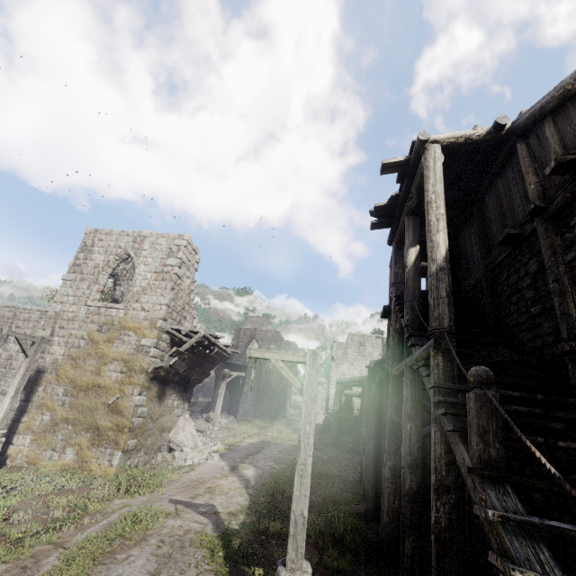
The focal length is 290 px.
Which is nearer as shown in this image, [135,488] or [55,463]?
[135,488]

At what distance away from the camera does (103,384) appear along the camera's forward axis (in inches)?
497

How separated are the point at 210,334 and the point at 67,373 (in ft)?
21.1

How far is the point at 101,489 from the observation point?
984 cm

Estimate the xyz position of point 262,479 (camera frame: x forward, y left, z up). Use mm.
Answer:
(12859, 1145, -8539)

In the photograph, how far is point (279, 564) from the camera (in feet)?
15.9

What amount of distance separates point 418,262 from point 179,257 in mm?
11439

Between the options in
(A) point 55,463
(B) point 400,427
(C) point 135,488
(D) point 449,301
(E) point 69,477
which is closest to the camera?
(D) point 449,301

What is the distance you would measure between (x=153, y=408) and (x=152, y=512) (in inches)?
220

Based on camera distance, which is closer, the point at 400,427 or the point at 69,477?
the point at 400,427

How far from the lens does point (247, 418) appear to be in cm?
3083

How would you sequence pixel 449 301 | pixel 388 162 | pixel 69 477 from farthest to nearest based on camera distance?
pixel 69 477, pixel 388 162, pixel 449 301

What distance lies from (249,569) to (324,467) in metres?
9.47

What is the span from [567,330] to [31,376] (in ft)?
61.1

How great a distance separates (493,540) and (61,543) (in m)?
8.69

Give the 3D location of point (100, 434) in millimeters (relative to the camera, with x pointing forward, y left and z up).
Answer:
(11820, 7702, -6003)

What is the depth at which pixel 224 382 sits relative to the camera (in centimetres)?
1928

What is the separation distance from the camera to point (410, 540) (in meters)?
6.14

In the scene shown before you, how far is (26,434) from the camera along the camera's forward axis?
1205 centimetres

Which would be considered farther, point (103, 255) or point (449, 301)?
point (103, 255)

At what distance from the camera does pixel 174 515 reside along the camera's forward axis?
8.66m

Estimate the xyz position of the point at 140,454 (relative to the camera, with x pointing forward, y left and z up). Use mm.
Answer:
(12961, 6622, -7513)

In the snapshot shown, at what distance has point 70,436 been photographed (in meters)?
11.9
